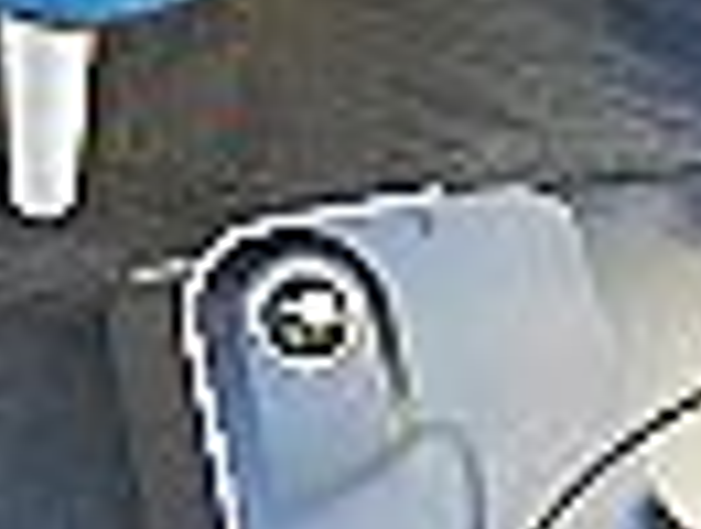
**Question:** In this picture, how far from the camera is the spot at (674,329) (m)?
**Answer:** 0.571 m

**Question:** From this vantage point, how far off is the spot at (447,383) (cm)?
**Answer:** 48.5 cm

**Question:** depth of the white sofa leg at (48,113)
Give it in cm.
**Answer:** 60.2 cm

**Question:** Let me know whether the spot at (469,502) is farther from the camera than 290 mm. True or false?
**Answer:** true

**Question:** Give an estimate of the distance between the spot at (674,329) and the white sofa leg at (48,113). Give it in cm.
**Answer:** 39.6 cm

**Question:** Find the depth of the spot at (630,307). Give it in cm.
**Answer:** 56.9 cm

